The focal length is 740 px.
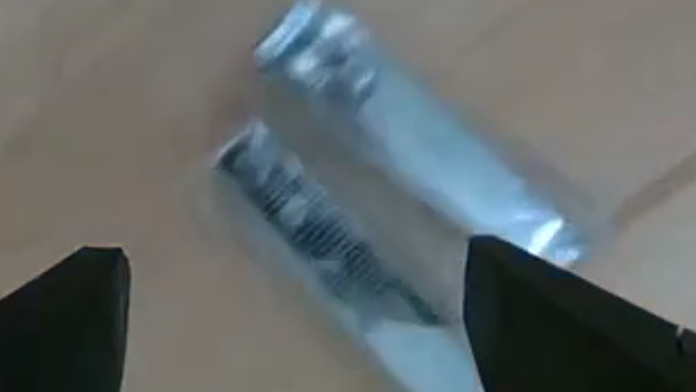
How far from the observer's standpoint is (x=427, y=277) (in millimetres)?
156

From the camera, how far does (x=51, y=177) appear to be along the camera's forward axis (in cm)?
12.9

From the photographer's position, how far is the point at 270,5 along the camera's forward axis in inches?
5.37

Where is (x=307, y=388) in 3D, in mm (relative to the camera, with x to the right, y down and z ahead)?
(-9, 40, 156)

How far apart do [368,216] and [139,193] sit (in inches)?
1.73

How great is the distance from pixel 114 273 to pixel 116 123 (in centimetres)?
5.0

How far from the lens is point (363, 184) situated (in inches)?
5.68

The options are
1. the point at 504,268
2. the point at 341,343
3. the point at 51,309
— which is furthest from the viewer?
the point at 341,343

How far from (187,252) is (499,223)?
0.064 metres

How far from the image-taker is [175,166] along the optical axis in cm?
13.7

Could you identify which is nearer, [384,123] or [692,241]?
[384,123]

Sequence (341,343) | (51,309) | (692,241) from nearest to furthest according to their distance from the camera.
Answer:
1. (51,309)
2. (341,343)
3. (692,241)

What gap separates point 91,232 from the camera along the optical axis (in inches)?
5.27

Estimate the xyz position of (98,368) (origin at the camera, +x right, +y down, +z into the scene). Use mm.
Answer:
(-29, 20, 85)

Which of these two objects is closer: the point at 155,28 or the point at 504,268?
the point at 504,268

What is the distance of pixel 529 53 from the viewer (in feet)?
0.516

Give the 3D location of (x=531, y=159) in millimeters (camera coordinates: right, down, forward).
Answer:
(38, -8, 163)

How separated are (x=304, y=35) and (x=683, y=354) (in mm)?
85

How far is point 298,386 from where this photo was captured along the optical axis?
0.510 ft

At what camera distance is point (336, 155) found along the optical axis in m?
0.143

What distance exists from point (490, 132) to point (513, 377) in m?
0.071

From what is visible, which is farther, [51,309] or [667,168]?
[667,168]
